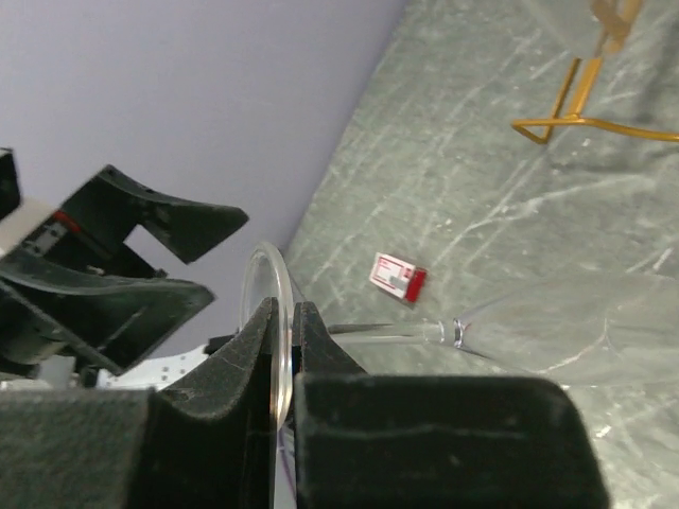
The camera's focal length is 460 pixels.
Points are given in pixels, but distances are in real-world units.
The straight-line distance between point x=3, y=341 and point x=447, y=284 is 38.1 cm.
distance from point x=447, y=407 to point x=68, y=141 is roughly 69.8 cm
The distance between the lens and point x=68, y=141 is 59.8 cm.
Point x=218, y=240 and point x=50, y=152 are 40.1 cm apart.
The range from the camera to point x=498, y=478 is 3.0 cm.
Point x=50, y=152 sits 59.4 cm from the camera.
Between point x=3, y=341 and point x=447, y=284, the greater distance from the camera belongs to point x=447, y=284.
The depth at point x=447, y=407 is 3.3 cm.
